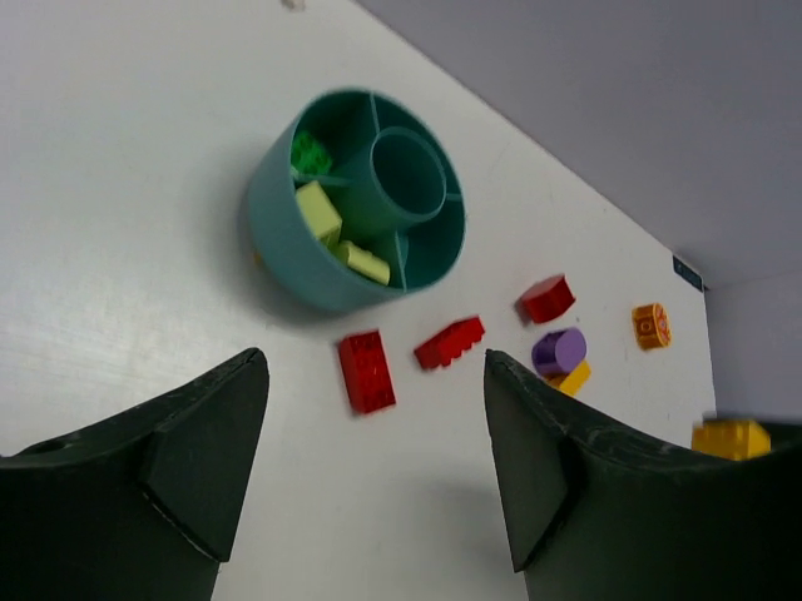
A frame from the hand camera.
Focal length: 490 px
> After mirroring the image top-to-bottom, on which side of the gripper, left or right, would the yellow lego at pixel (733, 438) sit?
Right
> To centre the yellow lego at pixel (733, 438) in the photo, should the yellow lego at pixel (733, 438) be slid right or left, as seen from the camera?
Left
